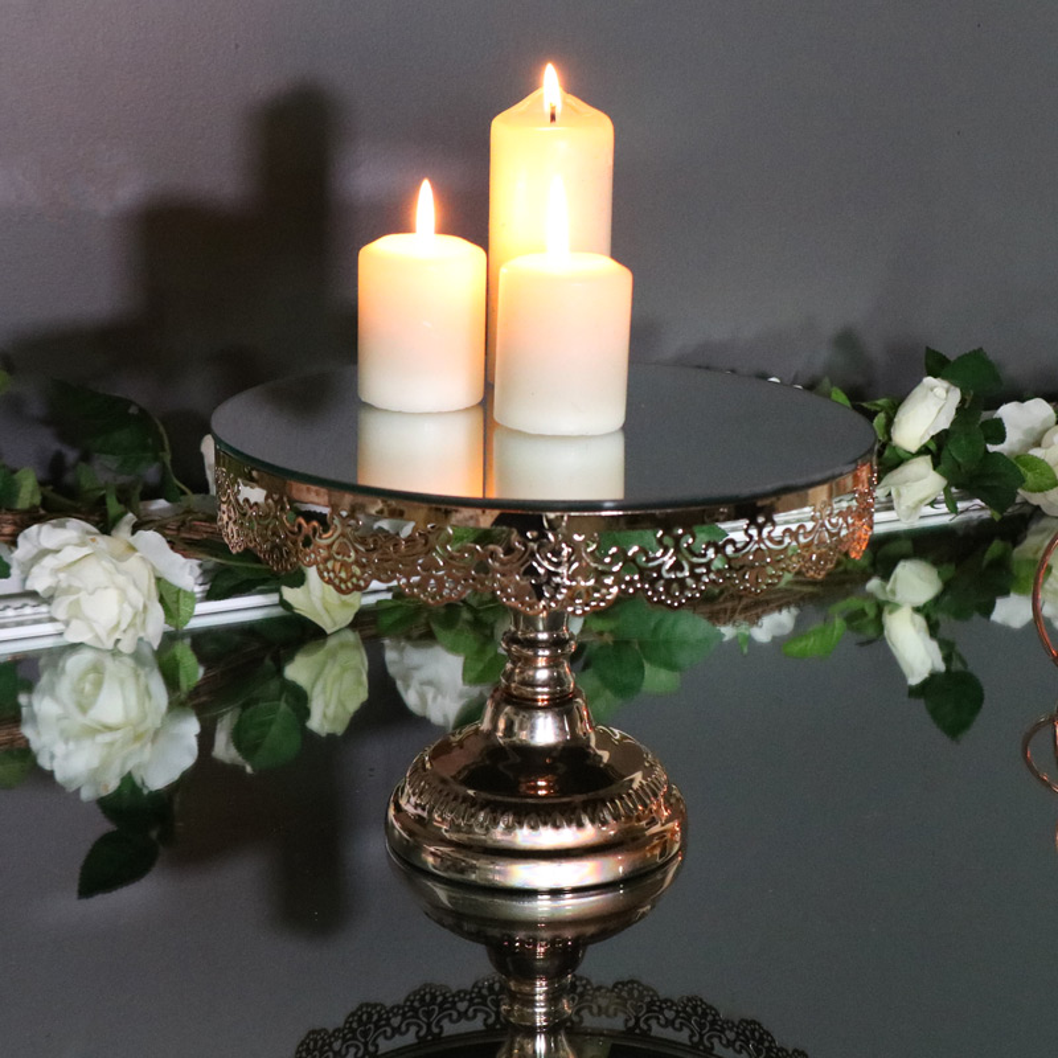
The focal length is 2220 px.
<question>Quick check: width of the cream colored candle at pixel (x=530, y=177)?</question>
<answer>That'd be about 60 mm.</answer>
<question>Quick check: width of the short pillar candle at pixel (x=564, y=336)?</question>
<answer>That'd be about 58 mm.</answer>
<question>Please estimate the real-world length of the cream colored candle at pixel (x=530, y=177), taking its longest visible dimension.</question>
<answer>About 141 mm.</answer>
<question>Next: overall length of the short pillar candle at pixel (x=564, y=336).</question>
<answer>Around 114 mm, longest side.</answer>
<question>How far does the short pillar candle at pixel (x=564, y=336) lie from the point of view of this shot?</question>
<answer>I'd say 985 mm.</answer>
<question>what length is the mirrored cake stand</question>
<answer>279 mm or so.</answer>
<question>The round mirror top at pixel (x=545, y=470) from the short pillar candle at pixel (x=564, y=336), distance?</question>
<answer>The distance is about 68 mm.</answer>
